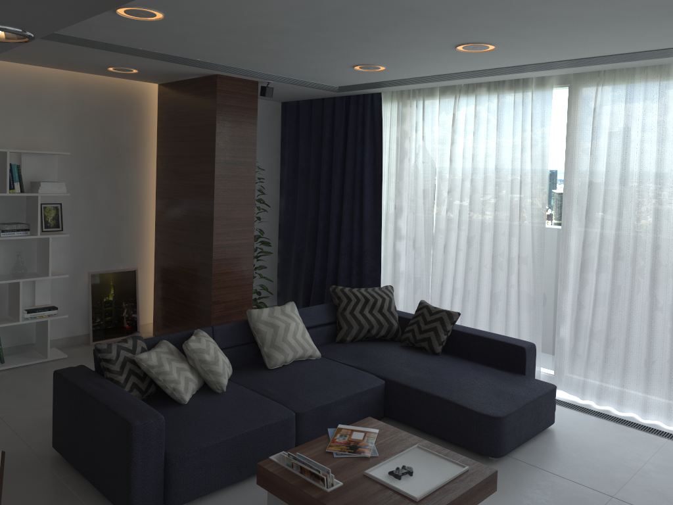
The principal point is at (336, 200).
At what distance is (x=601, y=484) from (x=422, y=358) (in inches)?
57.7

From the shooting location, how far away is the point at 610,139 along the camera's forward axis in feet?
14.3

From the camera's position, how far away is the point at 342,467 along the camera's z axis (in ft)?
8.88

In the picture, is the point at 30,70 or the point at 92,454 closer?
the point at 92,454

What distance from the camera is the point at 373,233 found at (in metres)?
6.02

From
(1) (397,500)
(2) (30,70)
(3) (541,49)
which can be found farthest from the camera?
(2) (30,70)

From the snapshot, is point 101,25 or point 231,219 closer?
point 101,25

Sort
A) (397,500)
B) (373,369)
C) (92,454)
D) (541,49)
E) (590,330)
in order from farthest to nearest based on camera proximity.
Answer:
(590,330) → (373,369) → (541,49) → (92,454) → (397,500)

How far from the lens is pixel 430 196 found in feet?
18.3

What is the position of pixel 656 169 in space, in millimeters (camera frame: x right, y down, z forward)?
(2268, -218, 4119)

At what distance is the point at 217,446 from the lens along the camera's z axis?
9.89 ft

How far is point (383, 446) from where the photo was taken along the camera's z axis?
2.93m

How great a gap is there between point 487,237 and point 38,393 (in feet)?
12.6

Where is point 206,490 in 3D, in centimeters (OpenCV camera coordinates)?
(-67, 149, 298)

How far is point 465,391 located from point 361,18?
2439 mm

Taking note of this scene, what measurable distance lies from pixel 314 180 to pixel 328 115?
2.46 ft

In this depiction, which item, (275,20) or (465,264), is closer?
(275,20)

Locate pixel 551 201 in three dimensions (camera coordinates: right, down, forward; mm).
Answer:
(1795, 7, 4855)

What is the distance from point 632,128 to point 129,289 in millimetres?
4748

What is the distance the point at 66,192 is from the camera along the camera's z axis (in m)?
5.13

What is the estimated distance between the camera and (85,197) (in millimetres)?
5488

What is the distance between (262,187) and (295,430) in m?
3.21

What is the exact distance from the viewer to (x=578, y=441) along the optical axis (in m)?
3.83
